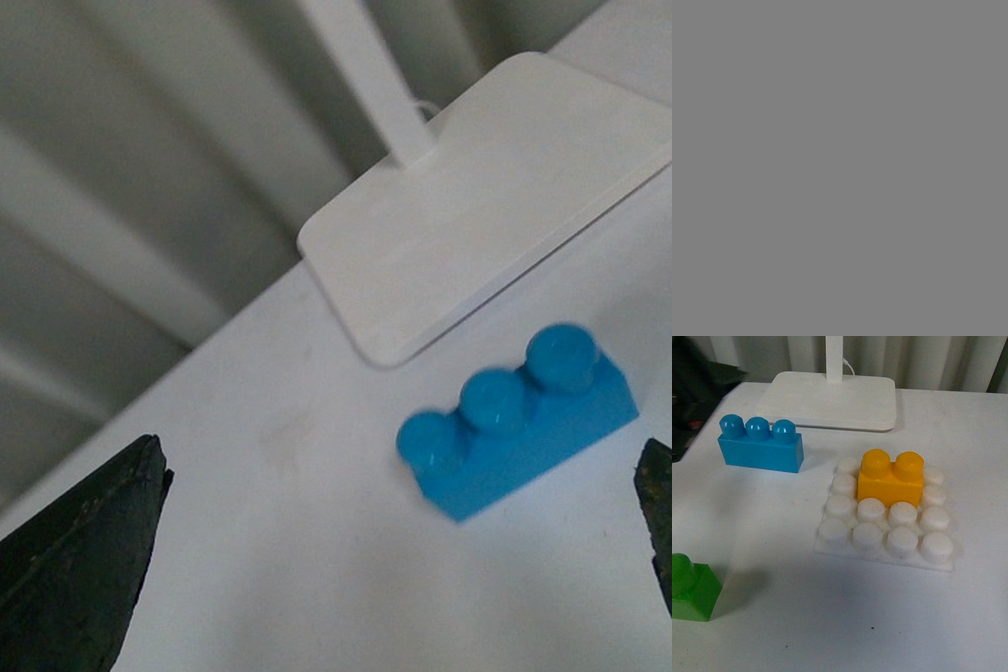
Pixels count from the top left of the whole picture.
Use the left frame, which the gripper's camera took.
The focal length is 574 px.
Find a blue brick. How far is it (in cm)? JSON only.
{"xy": [519, 422], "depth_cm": 23.4}
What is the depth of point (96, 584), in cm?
7.8
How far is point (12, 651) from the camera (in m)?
0.06
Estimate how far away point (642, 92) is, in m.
0.35
